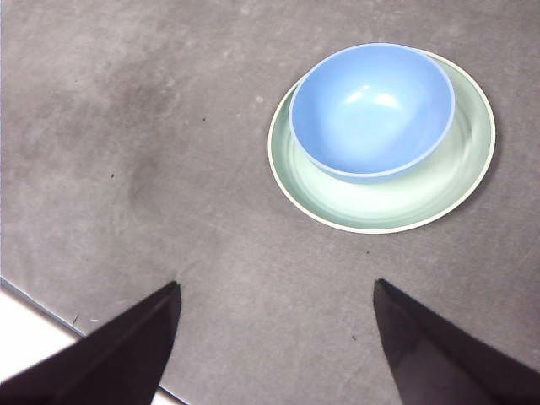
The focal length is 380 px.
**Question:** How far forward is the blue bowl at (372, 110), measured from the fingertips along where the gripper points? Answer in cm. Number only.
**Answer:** 28.6

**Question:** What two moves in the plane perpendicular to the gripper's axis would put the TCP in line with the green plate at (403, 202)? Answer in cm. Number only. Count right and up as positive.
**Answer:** [+11.1, -5.0]

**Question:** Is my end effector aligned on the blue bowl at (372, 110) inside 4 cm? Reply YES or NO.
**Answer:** NO

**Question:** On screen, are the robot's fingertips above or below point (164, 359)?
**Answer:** above

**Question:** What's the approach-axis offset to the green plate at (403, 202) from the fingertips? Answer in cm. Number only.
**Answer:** 20.8

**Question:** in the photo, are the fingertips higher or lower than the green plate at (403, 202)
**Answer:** lower

